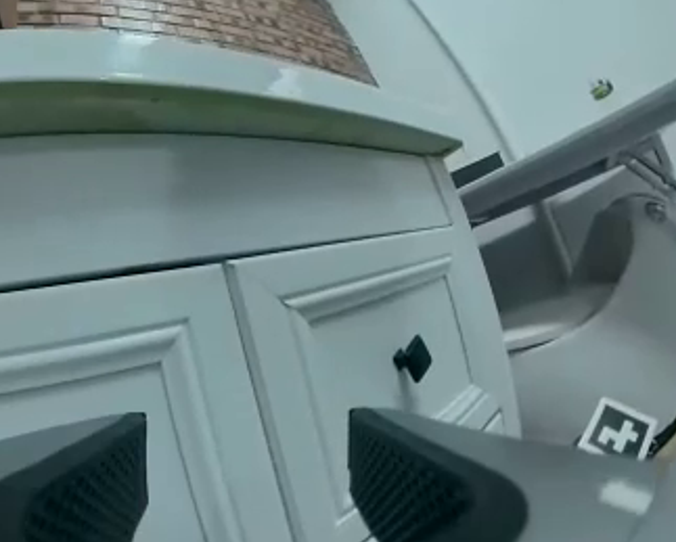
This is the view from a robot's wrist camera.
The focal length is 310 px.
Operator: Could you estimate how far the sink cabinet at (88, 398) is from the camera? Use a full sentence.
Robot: From where the picture was taken, the sink cabinet at (88, 398) is about 11.8 centimetres away.
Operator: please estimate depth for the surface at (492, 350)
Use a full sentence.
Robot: Along the camera's viewing axis, the surface at (492, 350) is 38.3 centimetres out.
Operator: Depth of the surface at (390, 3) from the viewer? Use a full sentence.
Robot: The distance from the camera to the surface at (390, 3) is 125.5 centimetres.
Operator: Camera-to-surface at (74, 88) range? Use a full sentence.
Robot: In camera coordinates, the surface at (74, 88) has a depth of 11.0 centimetres.
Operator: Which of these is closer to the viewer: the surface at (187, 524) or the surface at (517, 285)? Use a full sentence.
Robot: Of the surface at (517, 285) and the surface at (187, 524), the one nearer the lens is the surface at (187, 524).
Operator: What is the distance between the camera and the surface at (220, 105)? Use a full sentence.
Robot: Looking through the camera, the surface at (220, 105) is about 17.9 centimetres away.
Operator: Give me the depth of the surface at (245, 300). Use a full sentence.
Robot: Looking through the camera, the surface at (245, 300) is about 18.5 centimetres away.
